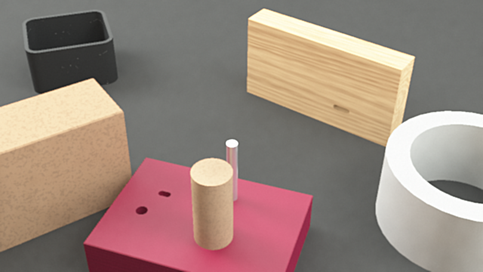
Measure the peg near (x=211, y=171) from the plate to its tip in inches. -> 1.9
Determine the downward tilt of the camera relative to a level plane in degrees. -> 37
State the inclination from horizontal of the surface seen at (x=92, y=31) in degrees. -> 90
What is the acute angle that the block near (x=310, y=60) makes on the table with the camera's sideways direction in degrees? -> 36
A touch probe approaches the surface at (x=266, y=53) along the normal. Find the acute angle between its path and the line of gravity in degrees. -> 90
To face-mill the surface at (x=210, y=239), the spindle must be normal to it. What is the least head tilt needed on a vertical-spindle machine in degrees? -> 90
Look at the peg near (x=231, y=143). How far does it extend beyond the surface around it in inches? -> 1.6
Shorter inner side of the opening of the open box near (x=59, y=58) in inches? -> 2.2
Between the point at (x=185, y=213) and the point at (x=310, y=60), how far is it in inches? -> 6.4
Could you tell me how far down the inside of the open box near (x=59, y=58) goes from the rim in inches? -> 1.4
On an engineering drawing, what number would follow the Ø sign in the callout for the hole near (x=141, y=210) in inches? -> 0.3
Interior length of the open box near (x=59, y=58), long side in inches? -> 2.5
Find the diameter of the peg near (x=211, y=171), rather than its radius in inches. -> 0.9
